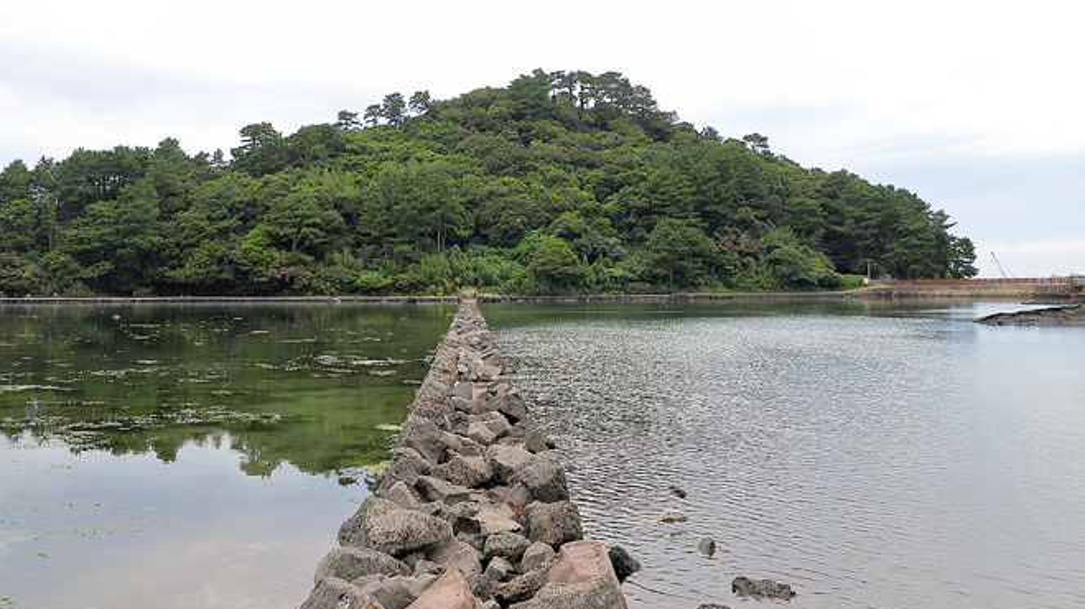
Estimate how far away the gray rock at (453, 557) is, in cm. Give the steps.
Edge pixels: (432, 549), (481, 572)
Physical size ≈ 35.4 cm
Size in pixels = √((481 - 432)² + (572 - 549)²) = 54 px
Focal length ≈ 740 px
Distance from the camera = focal length · physical size / size in pixels = 740 · 35.4 / 54 = 485.1 cm
